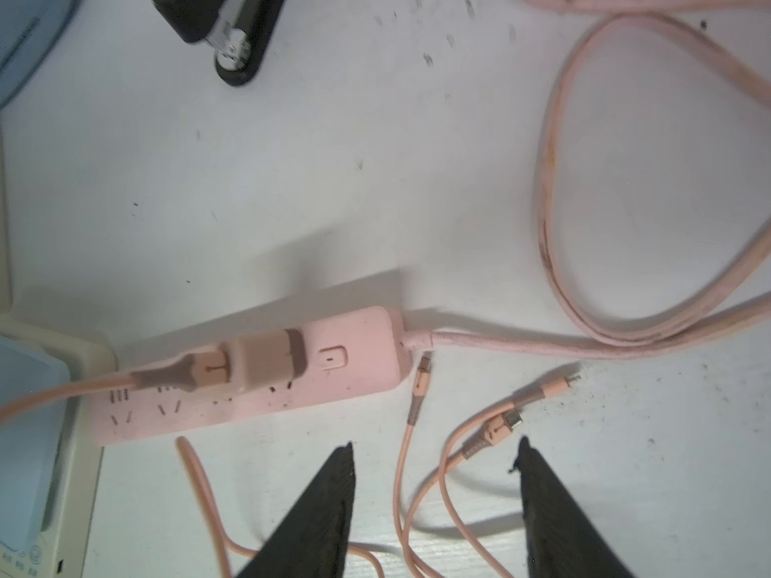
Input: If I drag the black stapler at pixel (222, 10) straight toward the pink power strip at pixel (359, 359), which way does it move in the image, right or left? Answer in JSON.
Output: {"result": "right"}
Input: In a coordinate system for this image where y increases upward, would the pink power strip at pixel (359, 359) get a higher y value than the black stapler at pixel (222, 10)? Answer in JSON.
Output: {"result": "no"}
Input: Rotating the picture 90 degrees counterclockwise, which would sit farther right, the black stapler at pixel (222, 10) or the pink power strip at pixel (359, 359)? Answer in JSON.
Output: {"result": "the pink power strip"}
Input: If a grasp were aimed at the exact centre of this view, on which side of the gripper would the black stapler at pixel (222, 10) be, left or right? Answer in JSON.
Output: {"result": "left"}
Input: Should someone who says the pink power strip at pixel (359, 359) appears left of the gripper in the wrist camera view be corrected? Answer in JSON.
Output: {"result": "no"}
